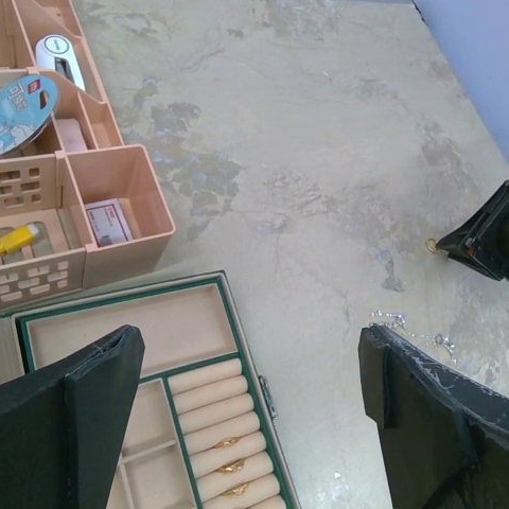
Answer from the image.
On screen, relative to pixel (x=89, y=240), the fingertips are lower.
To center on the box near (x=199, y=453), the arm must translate left.
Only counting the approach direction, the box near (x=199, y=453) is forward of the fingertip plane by 0.040 m.
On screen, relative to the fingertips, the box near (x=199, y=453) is lower.
